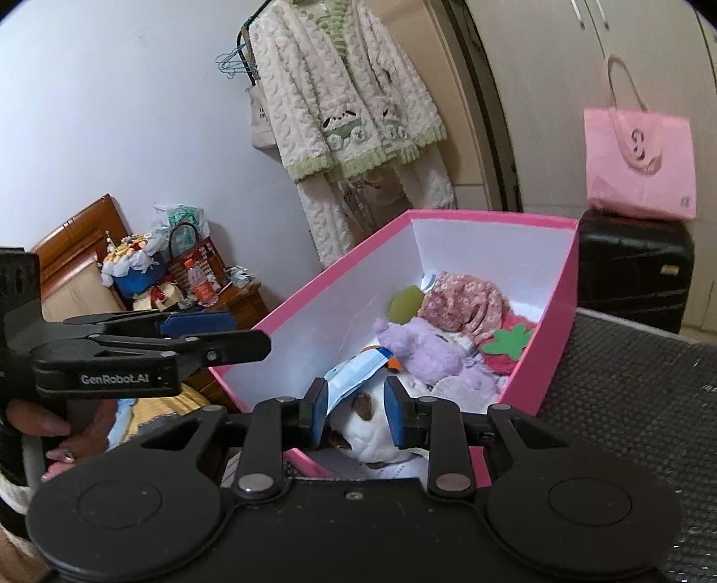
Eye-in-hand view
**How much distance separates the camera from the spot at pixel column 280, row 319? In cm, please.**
29.2

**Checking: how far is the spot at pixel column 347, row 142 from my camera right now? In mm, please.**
873

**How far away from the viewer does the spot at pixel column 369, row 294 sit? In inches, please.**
14.4

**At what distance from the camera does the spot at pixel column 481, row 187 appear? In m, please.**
1.117

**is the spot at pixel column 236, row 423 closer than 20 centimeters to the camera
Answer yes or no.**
Yes.

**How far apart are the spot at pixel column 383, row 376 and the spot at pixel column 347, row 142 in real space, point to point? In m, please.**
0.832

